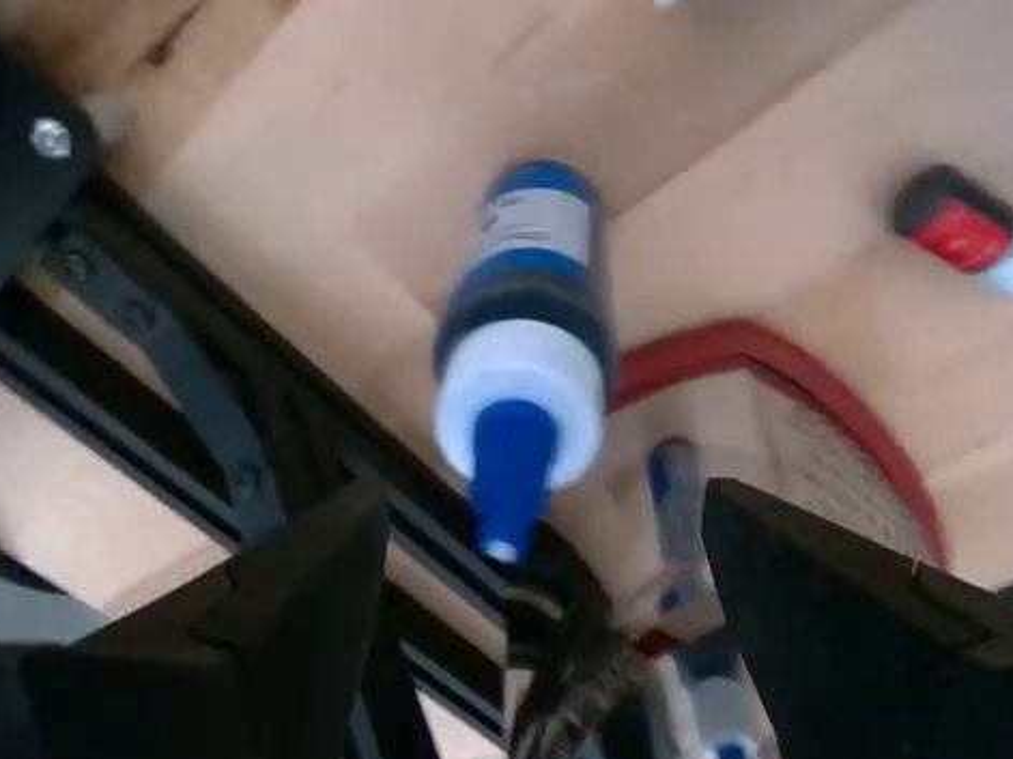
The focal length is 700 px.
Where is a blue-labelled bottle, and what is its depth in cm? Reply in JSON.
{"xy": [528, 342], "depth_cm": 11.4}
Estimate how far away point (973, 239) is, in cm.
17.4
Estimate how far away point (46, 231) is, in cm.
18.8
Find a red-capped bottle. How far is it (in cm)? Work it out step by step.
Pixel: (958, 222)
Opposite edges: (968, 271), (1009, 206)
Span in pixels = √((1009 − 968)² + (271 − 206)²) = 77 px
Physical span ≈ 1.8 cm
Distance = focal length × physical span ÷ span in pixels = 700 × 1.8 ÷ 77 = 16.4 cm
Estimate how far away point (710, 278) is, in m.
0.202
